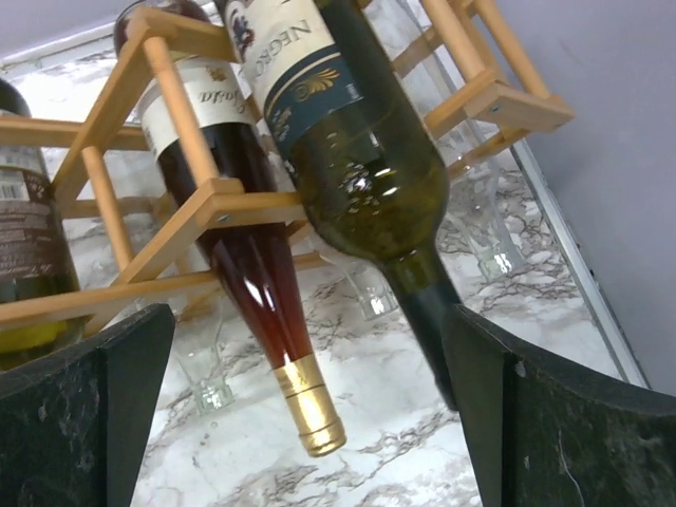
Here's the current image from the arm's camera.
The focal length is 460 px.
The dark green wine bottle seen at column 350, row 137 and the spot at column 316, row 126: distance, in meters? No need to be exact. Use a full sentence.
A string stretched from the dark green wine bottle seen at column 350, row 137 to the spot at column 316, row 126 would measure 0.02 metres.
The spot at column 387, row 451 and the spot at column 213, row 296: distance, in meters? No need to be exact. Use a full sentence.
A string stretched from the spot at column 387, row 451 to the spot at column 213, row 296 would measure 0.21 metres.
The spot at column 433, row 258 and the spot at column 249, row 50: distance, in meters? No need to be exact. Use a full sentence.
A string stretched from the spot at column 433, row 258 to the spot at column 249, row 50 would measure 0.14 metres.
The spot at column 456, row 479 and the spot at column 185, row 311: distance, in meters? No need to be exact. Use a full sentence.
A string stretched from the spot at column 456, row 479 to the spot at column 185, row 311 would measure 0.29 metres.
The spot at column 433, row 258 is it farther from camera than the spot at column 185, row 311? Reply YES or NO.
NO
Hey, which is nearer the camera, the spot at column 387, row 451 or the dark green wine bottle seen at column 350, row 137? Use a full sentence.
Looking at the spot at column 387, row 451 and the dark green wine bottle seen at column 350, row 137, what sits nearer the lens is the dark green wine bottle seen at column 350, row 137.
